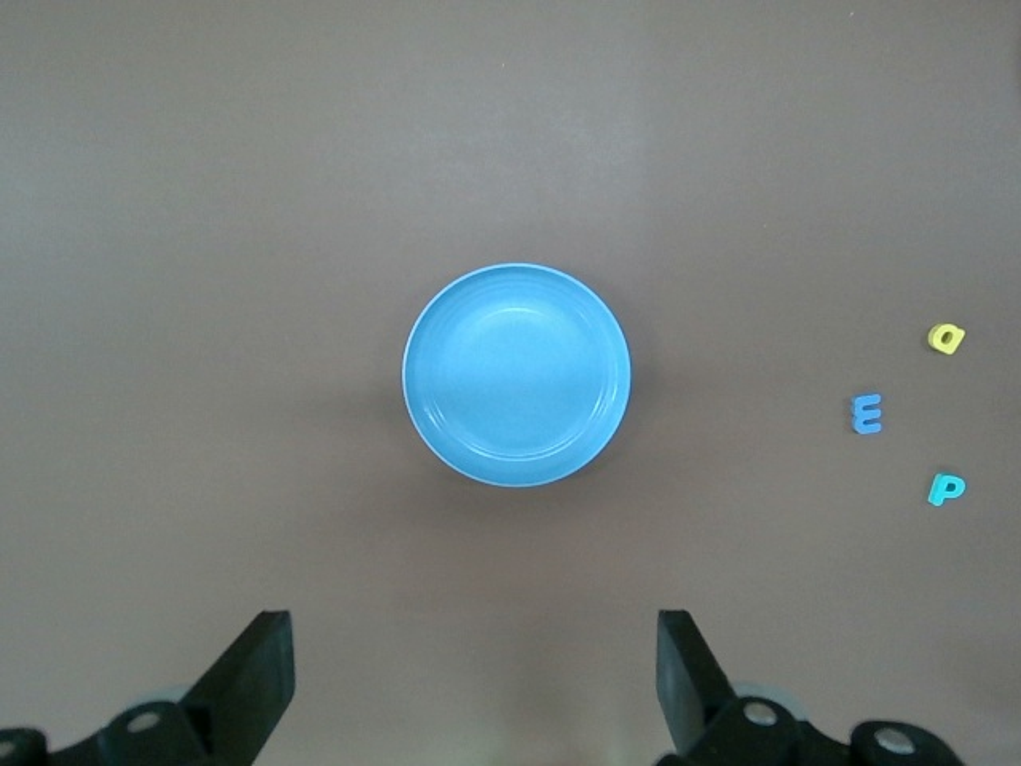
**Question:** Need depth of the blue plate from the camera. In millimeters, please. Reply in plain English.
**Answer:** About 554 mm from the camera.

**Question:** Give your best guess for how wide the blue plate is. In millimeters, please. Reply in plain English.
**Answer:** I'd say 198 mm.

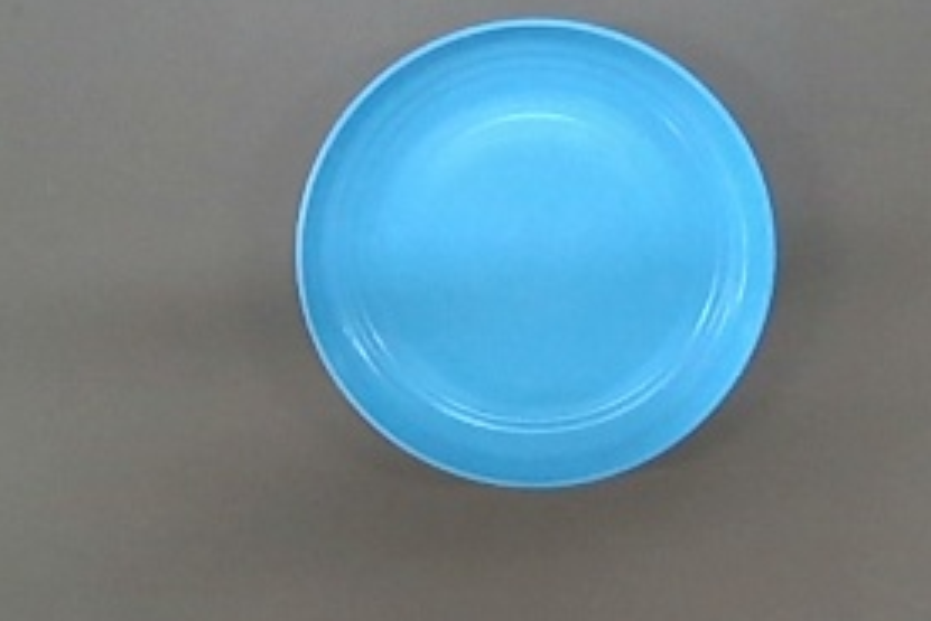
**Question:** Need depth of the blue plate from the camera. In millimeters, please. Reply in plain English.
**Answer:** About 556 mm from the camera.

